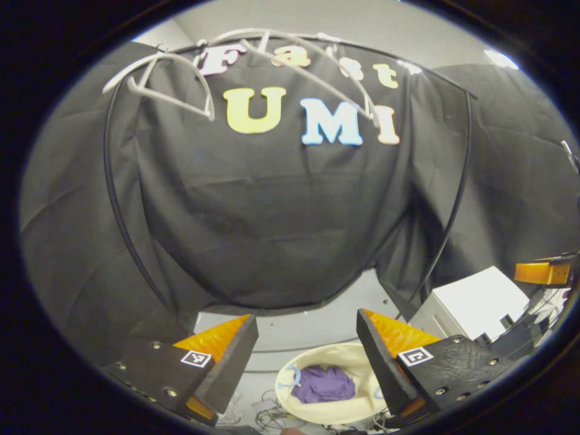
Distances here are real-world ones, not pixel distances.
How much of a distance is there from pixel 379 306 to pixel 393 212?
783 millimetres

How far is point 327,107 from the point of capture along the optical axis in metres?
0.942

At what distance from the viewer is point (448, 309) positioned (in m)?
0.400

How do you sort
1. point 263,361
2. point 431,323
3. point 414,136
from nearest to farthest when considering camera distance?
point 431,323 < point 263,361 < point 414,136

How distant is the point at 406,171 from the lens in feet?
3.629

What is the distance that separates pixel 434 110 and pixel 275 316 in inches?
79.68

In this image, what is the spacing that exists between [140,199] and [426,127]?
6.124 ft

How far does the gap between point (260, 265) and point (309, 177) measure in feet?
2.015

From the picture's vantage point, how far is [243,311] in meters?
1.186

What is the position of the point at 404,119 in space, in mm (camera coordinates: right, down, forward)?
(823, -820, 1056)

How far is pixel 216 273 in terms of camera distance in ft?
3.391

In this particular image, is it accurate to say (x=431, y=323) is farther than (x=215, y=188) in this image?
No

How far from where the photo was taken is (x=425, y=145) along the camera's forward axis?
1002mm

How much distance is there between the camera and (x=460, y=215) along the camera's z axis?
0.777 metres

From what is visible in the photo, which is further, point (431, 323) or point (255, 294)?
point (255, 294)

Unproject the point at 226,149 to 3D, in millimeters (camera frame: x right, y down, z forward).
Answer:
(-313, -378, 860)

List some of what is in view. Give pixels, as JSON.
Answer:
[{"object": "hamper", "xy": [336, 409]}, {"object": "hanger", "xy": [179, 72]}]

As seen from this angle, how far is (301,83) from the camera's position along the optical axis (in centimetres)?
87.5
